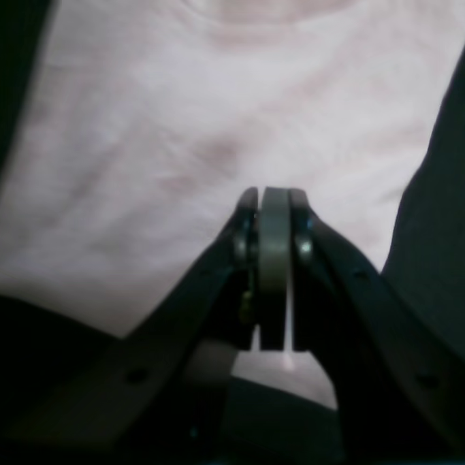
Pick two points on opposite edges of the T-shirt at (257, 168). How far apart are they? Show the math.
Actual size ≈ 21.8 cm
Endpoints: (6, 168), (416, 168)
Size in the image = 416 - 6 = 410 px
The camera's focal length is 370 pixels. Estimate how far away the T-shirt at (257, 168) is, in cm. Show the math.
Depth = focal length × actual size / size in the image = 370 × 21.8 / 410 = 19.7 cm
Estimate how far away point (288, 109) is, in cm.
19.5
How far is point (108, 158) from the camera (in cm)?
19.8
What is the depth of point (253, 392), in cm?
18.7
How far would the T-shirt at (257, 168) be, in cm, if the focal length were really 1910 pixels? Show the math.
Depth = focal length × actual size / size in the image = 1910 × 21.8 / 410 = 101.6 cm
